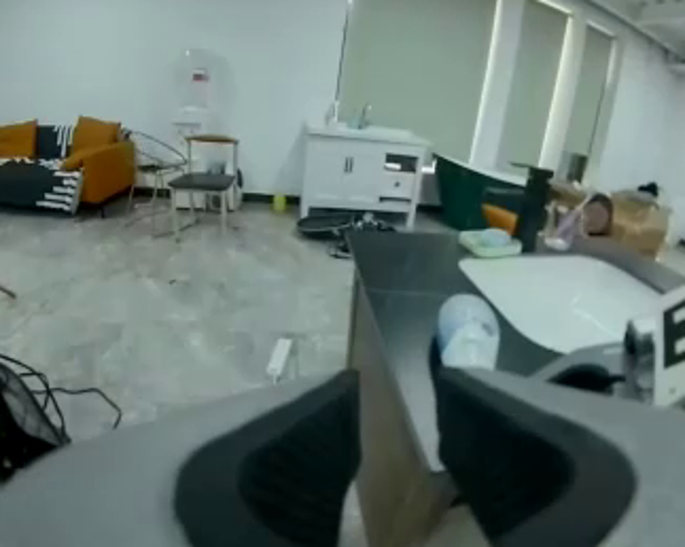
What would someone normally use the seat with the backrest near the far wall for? It's a chair, which is normally used for one person to sit on.
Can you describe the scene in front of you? I'm looking over a dark countertop with a white sink set into it, with my two black gripper fingers in the foreground. Beyond it is a room with a grey floor and white walls, where I can see furniture by the far wall. Tall windows with their blinds drawn are towards the right.
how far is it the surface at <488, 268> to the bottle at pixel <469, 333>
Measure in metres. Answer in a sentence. I'd say 0.28 meters.
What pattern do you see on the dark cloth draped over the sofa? Black and white stripes.
